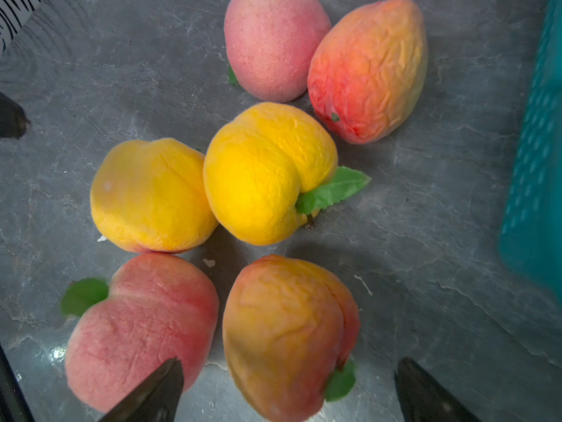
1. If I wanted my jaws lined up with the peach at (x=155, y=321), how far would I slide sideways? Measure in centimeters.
Left: 6.8 cm.
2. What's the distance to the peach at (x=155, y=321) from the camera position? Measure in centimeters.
11.8 cm.
